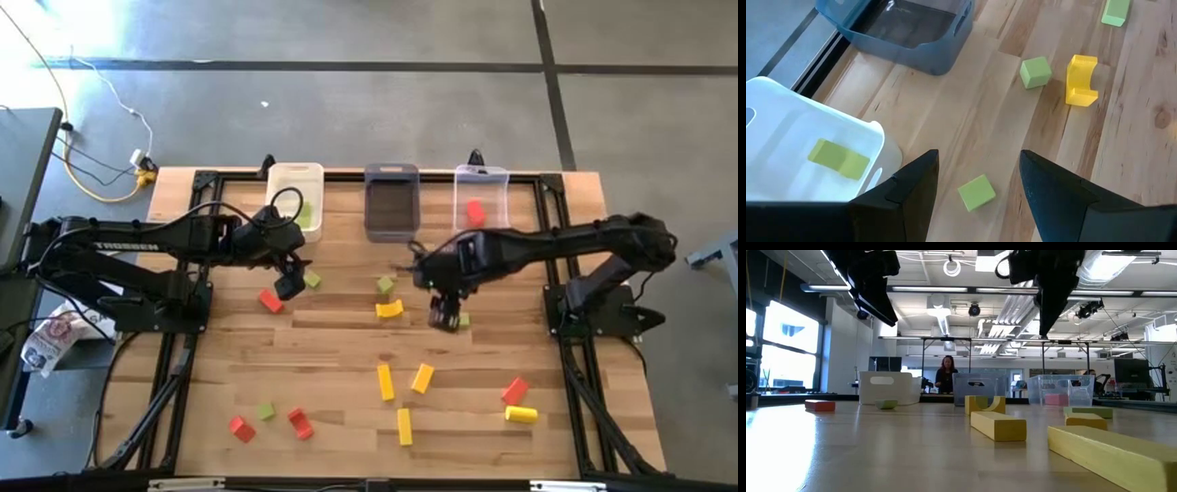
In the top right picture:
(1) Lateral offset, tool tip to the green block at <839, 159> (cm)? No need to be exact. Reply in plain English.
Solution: The side-to-side move that centers the gripper on the green block at <839, 159> is 17 centimeters to the left.
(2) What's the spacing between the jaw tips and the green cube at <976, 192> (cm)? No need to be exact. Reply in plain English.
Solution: Distance from the claw tips to the green cube at <976, 192> is estimated at 16 centimeters.
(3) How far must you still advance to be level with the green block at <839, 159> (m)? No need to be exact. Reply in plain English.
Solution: The fingertips would draw even with the green block at <839, 159> after a forward move of 0.15 meters.
